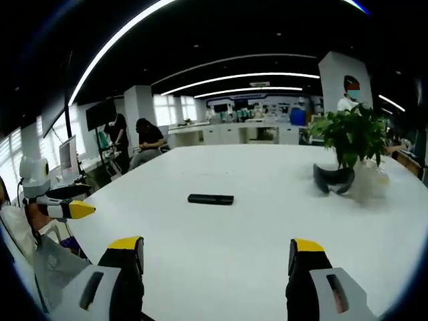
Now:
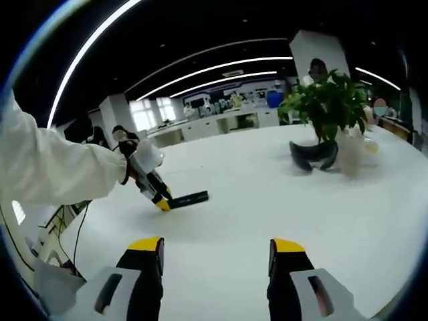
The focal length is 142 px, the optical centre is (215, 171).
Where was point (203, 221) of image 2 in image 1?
[228, 224]
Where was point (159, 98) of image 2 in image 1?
[183, 96]
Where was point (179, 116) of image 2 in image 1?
[201, 117]
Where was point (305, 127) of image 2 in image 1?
[326, 151]
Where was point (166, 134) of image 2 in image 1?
[186, 133]
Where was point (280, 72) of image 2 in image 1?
[305, 90]
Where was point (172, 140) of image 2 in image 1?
[191, 139]
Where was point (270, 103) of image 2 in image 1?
[293, 120]
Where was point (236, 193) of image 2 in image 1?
[260, 203]
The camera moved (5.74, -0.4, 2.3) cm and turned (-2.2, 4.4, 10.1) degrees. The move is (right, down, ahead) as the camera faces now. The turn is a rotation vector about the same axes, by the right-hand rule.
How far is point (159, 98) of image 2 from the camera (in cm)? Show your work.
Match in image 1: (183, 96)
Lens distortion: too large to triangulate
Depth by eye ≈ 436.5 cm
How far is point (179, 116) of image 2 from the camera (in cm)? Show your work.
Match in image 1: (201, 117)
Lens distortion: too large to triangulate
Depth by eye ≈ 477.5 cm
